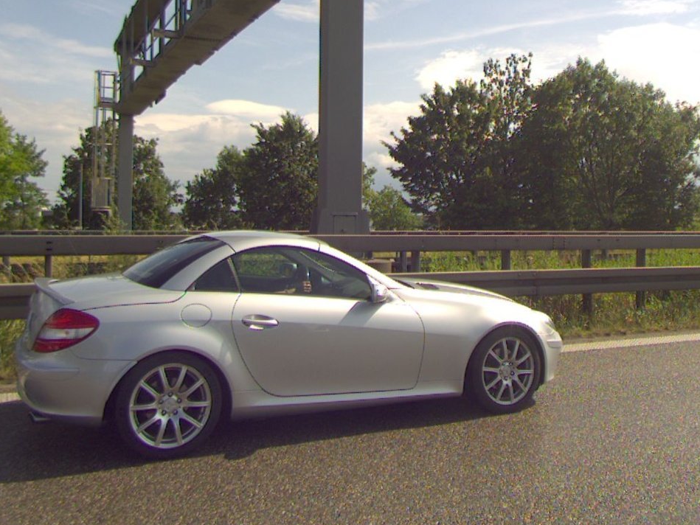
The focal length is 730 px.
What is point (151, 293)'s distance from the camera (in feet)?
14.2

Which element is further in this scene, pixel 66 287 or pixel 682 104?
pixel 682 104

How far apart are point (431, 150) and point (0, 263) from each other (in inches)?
1216

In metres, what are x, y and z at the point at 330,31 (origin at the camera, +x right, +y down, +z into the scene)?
(-0.25, -2.79, 8.92)

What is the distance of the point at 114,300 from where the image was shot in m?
4.25

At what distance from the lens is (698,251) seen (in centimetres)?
1152

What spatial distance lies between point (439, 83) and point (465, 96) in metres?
1.53

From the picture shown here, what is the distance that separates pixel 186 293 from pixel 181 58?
51.5ft

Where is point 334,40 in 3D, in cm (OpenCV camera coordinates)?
(-19, -268, 895)

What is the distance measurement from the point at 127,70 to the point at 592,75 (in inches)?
1085

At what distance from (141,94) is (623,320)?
1909 centimetres

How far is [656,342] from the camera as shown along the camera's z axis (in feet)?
26.6

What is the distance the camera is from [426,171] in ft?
135

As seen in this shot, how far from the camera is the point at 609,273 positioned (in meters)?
9.49

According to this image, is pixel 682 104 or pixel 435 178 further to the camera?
pixel 682 104

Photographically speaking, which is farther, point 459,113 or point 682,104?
point 682,104

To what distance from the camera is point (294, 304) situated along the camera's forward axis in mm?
4693

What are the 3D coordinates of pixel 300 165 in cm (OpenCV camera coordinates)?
(-294, -566, 4362)

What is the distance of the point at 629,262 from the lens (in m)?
9.52

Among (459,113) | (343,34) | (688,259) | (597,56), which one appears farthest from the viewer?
(597,56)

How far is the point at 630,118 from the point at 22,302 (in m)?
38.1

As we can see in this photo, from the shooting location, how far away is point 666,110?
3805cm

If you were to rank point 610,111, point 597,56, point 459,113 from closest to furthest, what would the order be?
point 459,113
point 597,56
point 610,111
